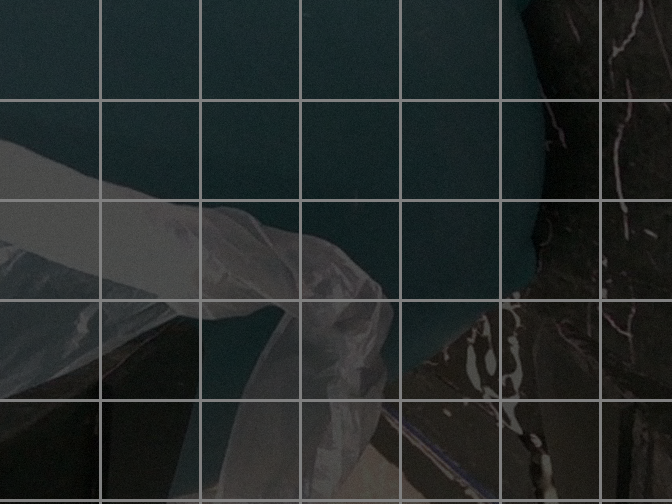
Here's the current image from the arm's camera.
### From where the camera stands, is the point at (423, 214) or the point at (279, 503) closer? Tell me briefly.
Going with the point at (279, 503).

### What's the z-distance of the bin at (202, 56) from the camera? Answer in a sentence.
It's roughly 15.5 cm from the lens.

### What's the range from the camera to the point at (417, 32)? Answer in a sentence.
The point at (417, 32) sits about 18.3 cm away.

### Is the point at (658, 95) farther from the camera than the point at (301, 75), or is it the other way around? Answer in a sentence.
The point at (658, 95) lies farther out.

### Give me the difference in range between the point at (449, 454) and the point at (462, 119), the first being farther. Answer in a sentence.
The point at (449, 454) is 22.6 cm farther back.

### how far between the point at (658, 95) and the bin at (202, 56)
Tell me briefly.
Somewhere around 13.1 cm.

